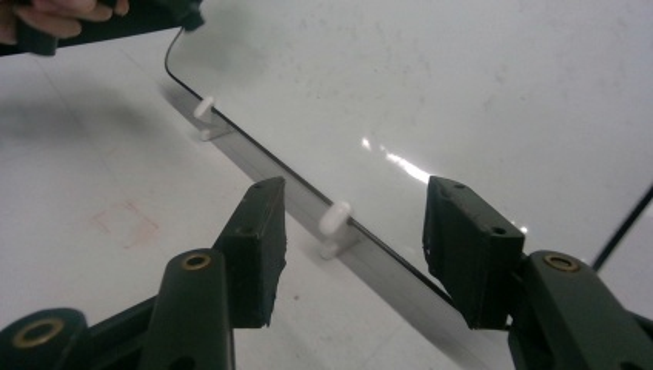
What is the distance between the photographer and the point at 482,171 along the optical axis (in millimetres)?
171

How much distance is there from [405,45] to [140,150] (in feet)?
0.770

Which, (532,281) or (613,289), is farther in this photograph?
(613,289)

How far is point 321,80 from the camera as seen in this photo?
9.48 inches

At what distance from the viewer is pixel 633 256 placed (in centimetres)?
22.2

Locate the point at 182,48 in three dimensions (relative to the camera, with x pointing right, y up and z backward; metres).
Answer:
(-0.149, 0.141, -0.346)

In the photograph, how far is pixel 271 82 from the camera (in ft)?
0.869

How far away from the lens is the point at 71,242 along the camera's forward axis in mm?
216

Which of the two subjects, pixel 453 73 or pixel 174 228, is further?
pixel 174 228

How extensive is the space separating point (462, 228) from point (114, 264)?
0.209 m

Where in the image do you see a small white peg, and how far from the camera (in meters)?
[331, 224], 0.194 meters

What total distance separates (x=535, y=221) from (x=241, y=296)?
140mm

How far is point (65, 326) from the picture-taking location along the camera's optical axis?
0.179ft

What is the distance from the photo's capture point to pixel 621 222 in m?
0.139

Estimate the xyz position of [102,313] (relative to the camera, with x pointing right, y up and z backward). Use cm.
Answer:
(-12.2, -7.1, -18.1)

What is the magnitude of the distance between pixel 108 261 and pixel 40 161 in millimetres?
141

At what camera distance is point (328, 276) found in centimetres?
20.3

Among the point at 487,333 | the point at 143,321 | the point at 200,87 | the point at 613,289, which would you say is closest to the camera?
the point at 143,321

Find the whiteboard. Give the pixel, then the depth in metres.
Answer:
(462, 93), 0.188 metres
